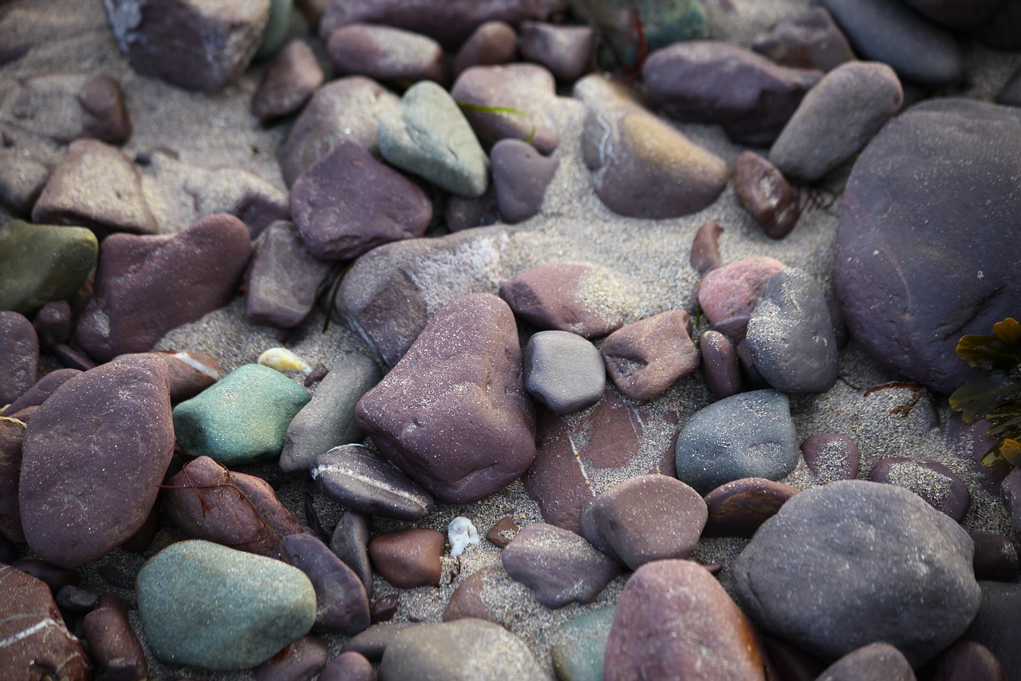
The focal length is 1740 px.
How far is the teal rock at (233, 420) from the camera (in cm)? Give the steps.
Edges: (172, 409), (300, 409)
Physical span ≈ 7.0 cm
Apparent span = 300 - 172 = 128 px
Distance = focal length · physical span / apparent span = 1740 · 7.0 / 128 = 95.2 cm
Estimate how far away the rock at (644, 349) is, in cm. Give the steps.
Edges: (608, 373), (693, 341)
Physical span ≈ 5.1 cm
Apparent span = √((693 - 608)² + (373 - 341)²) = 91 px
Distance = focal length · physical span / apparent span = 1740 · 5.1 / 91 = 97.5 cm
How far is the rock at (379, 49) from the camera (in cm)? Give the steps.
Edges: (326, 47), (445, 59)
Physical span ≈ 7.7 cm
Apparent span = √((445 - 326)² + (59 - 47)²) = 120 px
Distance = focal length · physical span / apparent span = 1740 · 7.7 / 120 = 111.7 cm
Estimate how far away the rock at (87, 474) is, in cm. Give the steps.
Edges: (98, 366), (98, 559)
Physical span ≈ 10.1 cm
Apparent span = 559 - 366 = 193 px
Distance = focal length · physical span / apparent span = 1740 · 10.1 / 193 = 91.1 cm
